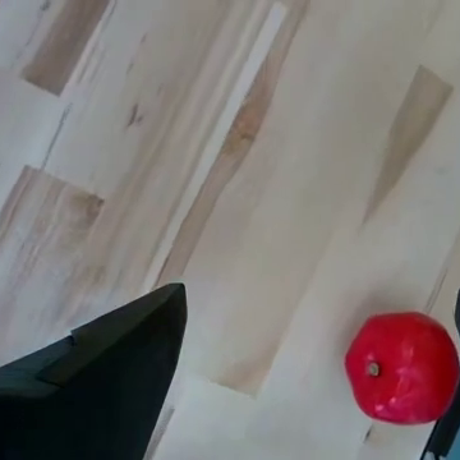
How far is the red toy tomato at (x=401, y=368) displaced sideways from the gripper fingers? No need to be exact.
5 centimetres right
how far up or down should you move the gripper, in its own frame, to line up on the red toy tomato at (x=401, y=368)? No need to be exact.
9 centimetres down
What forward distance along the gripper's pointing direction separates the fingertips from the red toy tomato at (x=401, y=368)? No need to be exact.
about 9 centimetres
